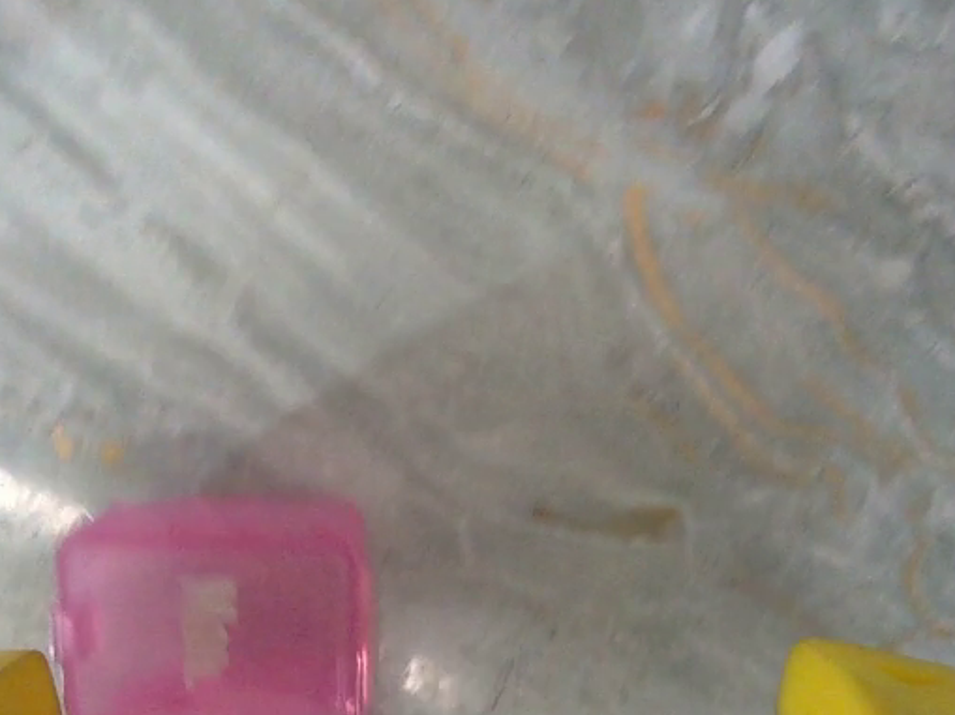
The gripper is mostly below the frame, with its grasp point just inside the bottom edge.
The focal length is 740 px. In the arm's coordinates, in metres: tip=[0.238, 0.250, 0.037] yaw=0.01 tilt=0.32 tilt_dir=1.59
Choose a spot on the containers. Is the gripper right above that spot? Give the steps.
Containers: pixel (212, 674)
Where the gripper would land: (418, 611)
Error right in the picture ≈ -0.028 m
Error up in the picture ≈ -0.001 m
Picture right, in the arm's axes = (cos(yaw), sin(yaw)) = (cos(0.01), sin(0.01)) = (1.000, 0.010)
Picture up, in the arm's axes = (-sin(yaw), cos(yaw)) = (-0.010, 1.000)
Move = error right × picture right + error up × picture up = -0.028 × (1.000, 0.010) + (-0.001) × (-0.010, 1.000) = (-0.028, -0.001) m
New position = tip + move = (0.238, 0.250) + (-0.028, -0.001) = (0.210, 0.249) m
Length of the move = √((-0.028)² + (-0.001)²) = 0.028 m
Lined up (within 0.02 m)? 0.028 ≥ 0.02, so no
